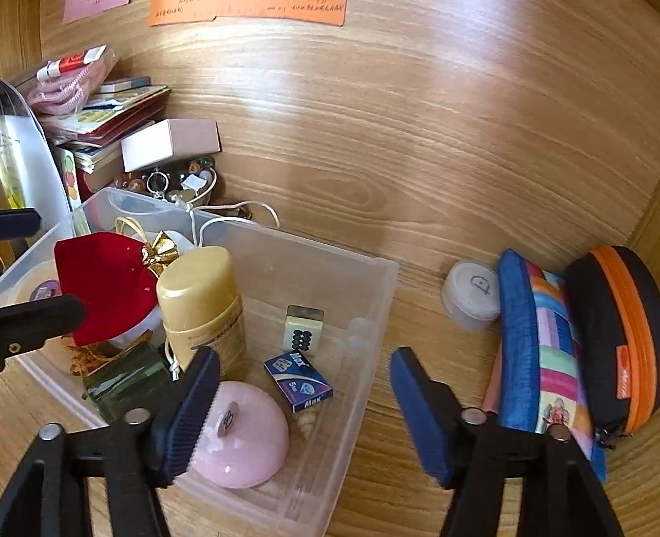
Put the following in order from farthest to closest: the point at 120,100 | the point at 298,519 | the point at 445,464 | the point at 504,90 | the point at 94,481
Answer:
1. the point at 120,100
2. the point at 504,90
3. the point at 94,481
4. the point at 298,519
5. the point at 445,464

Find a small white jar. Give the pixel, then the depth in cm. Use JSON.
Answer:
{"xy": [470, 293], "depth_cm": 26.4}

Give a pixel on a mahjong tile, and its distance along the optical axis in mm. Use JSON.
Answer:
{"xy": [303, 329], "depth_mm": 203}

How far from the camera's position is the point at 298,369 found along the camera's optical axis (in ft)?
0.643

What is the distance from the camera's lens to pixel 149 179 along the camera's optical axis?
250 mm

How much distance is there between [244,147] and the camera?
290 millimetres

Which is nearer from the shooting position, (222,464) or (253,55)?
(222,464)

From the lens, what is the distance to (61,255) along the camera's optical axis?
0.148m

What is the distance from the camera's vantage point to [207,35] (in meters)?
0.220

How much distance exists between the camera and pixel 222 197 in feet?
1.078

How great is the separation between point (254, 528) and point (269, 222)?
28.3 centimetres

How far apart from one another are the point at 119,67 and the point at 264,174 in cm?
23.3

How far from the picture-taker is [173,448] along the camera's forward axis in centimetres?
6.2

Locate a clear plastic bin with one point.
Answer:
[360,396]

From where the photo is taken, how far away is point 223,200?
1.070 ft

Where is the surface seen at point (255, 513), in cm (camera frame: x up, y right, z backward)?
(-9.0, -2.5, -8.8)

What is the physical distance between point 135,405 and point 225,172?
0.805 feet

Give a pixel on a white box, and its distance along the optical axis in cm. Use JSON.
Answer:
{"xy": [170, 144], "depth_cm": 22.6}

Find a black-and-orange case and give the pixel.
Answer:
[626, 334]

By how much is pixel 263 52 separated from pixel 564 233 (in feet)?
1.037

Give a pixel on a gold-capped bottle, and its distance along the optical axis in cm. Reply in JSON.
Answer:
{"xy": [206, 314], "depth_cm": 13.2}

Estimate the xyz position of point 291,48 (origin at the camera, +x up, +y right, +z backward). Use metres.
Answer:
(0.184, -0.028, -0.217)
